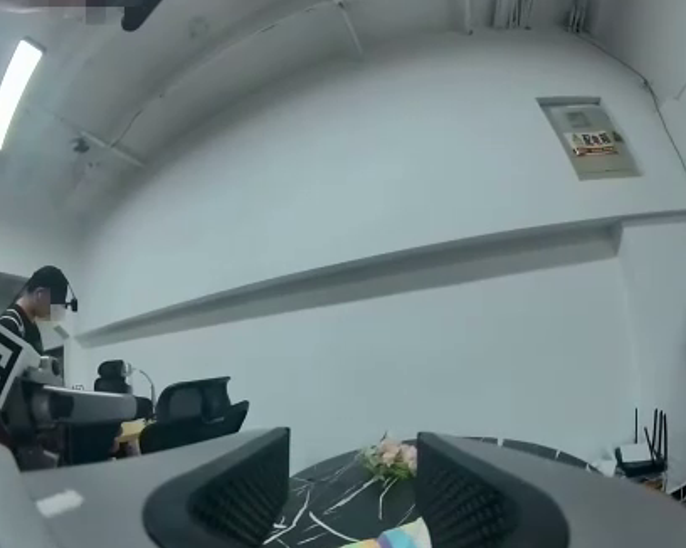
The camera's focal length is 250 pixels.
Question: How far back from the lens is the point at (358, 236)? Give it in centimeters. Return JSON.
Answer: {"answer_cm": 117.8}

Question: Estimate the distance that separates the point at (367, 190) and the point at (321, 385). Give it in centimeters. Return JSON.
Answer: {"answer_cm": 100.0}

Question: If you stretched a string from the point at (417, 402) straight to the point at (443, 227), how long would it be? Give it in centimeters. Return JSON.
Answer: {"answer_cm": 79.5}

Question: In terms of distance from the camera, by what margin does the point at (269, 195) exceed the point at (321, 385)? Give it in centimeters. Return JSON.
Answer: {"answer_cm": 24.7}

